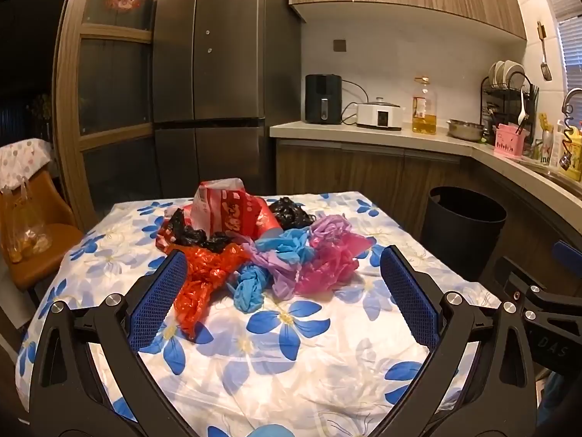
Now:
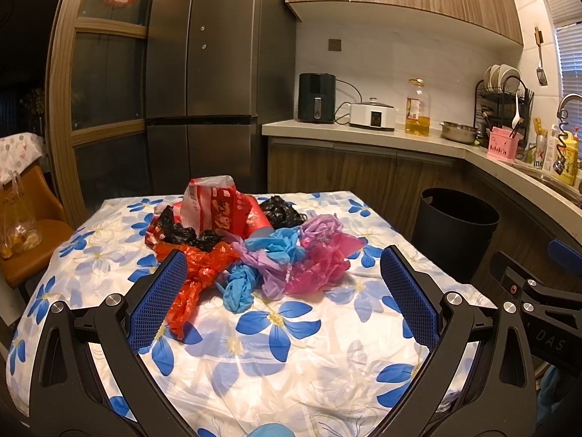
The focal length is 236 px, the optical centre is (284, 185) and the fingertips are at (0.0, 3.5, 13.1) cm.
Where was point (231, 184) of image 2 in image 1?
[241, 186]
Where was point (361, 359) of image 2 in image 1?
[370, 357]
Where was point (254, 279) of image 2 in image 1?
[264, 280]
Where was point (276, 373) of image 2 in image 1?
[286, 371]
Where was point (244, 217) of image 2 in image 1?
[254, 218]
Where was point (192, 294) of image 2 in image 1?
[203, 295]
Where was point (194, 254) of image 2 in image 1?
[205, 256]
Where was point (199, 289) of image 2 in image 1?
[210, 290]
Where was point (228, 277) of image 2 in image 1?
[238, 278]
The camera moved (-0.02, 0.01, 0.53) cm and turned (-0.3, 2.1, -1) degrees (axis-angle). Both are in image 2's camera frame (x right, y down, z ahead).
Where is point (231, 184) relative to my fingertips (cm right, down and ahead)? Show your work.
Match in image 1: (241, 186)
Lens distortion: small
Without the rotation = (241, 186) rotated by (0.3, -2.1, 1) degrees = (232, 184)
Parallax in x = 232 - 231 = 1 px, too small to triangulate
Estimated depth ≈ 35.3 cm
Right of the camera = (x - centre x) * depth / focal length = (231 - 284) * 35.3 / 236 = -7.9 cm
Down from the camera = (y - centre y) * depth / focal length = (184 - 185) * 35.3 / 236 = -0.1 cm
Offset = (right, down, depth) - fingertips = (-7.9, -0.1, 35.3) - (0.0, 3.5, 13.1) = (-7.9, -3.6, 22.2) cm
Between the fingers? no
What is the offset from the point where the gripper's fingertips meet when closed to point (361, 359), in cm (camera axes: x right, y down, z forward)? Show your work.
Match in image 1: (370, 357)
Lens distortion: too large to triangulate
Estimated depth ≈ 20.9 cm
Right of the camera ≈ 9.1 cm
Down from the camera ≈ 20.5 cm
Offset = (right, down, depth) - fingertips = (9.1, 20.5, 20.9) - (0.0, 3.5, 13.1) = (9.1, 17.0, 7.8) cm
Between the fingers? no
